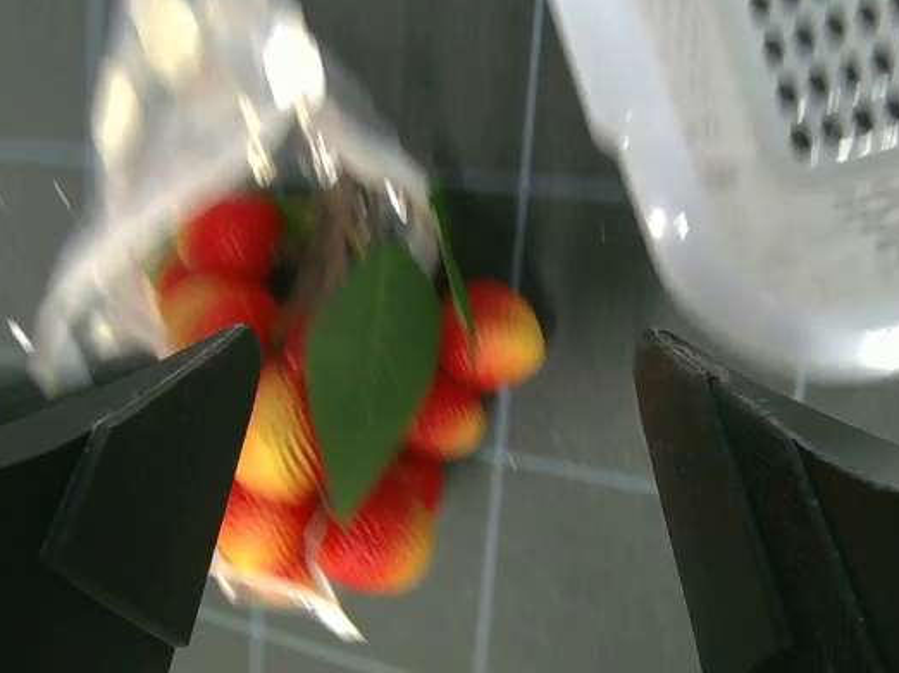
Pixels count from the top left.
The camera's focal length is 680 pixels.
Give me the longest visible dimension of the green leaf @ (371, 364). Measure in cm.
8.6 cm
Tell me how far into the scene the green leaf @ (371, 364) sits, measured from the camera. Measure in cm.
20.2 cm
